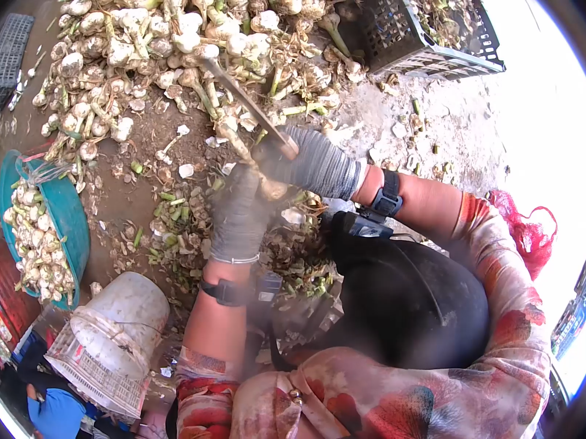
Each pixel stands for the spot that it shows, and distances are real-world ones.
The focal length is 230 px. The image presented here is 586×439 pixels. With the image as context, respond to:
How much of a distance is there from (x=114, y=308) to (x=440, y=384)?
0.626m

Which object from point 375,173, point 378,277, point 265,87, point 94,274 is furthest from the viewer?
point 94,274

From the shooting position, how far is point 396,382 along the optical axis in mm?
129

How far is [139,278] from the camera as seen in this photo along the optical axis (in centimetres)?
53.9

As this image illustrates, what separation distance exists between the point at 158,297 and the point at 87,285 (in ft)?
1.142

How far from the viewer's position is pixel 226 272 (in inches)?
10.90

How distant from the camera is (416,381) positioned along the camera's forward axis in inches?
4.72

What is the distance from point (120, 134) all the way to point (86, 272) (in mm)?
544

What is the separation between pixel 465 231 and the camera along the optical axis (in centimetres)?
22.5

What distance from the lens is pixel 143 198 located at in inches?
18.72

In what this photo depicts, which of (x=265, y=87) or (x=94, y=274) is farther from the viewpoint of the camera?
(x=94, y=274)

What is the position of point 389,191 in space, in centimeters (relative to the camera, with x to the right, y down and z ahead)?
(11.7, -3.4, 25.5)

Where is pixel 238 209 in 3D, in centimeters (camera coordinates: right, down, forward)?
(-6.5, -1.3, 26.2)

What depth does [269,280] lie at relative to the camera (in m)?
0.287

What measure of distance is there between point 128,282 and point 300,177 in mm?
594

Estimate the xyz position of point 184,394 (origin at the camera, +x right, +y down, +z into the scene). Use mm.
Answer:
(-144, 242, 213)

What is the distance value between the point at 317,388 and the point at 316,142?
0.268 m

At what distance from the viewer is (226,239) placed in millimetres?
268

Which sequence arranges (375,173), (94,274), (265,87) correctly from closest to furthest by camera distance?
(375,173) < (265,87) < (94,274)

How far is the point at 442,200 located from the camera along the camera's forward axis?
238mm

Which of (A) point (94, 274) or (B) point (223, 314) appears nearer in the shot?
(B) point (223, 314)

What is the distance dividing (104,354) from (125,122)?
67.4 cm
